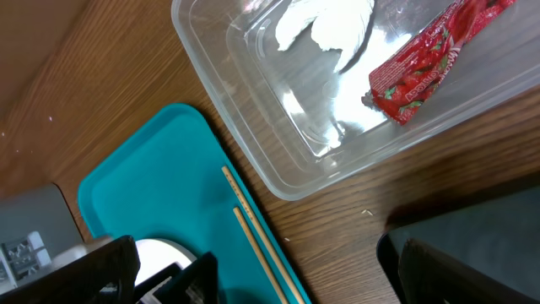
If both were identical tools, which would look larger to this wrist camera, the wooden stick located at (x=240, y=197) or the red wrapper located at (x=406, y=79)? the red wrapper
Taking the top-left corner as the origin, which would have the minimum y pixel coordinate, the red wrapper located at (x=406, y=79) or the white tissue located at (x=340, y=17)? the white tissue
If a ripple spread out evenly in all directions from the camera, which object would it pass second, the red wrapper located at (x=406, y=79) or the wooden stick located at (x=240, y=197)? the wooden stick
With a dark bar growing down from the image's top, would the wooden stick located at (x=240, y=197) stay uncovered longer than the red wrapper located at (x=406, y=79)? yes
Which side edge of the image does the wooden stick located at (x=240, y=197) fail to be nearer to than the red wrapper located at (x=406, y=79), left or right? right
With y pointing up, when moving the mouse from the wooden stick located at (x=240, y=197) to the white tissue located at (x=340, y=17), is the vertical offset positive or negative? positive
